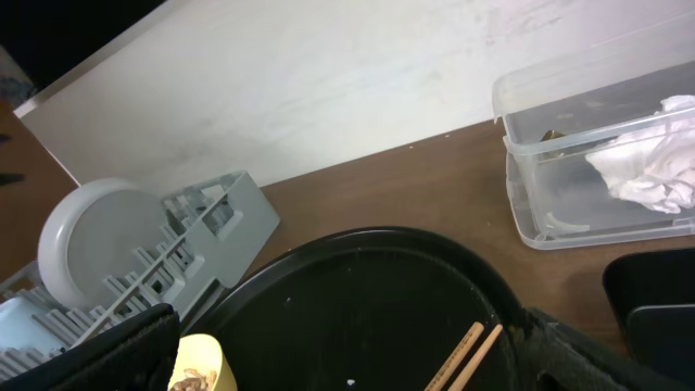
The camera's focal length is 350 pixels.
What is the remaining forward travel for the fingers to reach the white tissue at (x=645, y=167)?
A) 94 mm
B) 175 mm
B
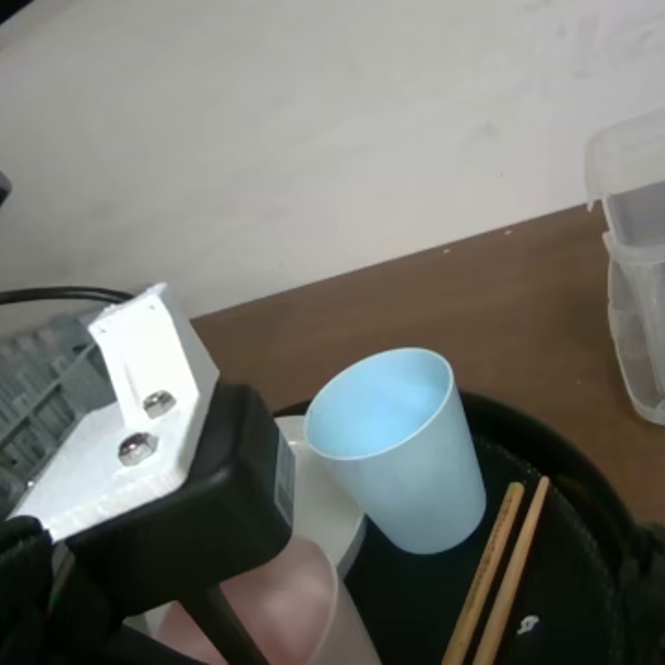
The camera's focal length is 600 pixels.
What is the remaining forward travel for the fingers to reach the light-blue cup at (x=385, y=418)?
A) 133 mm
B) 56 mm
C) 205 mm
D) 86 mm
C
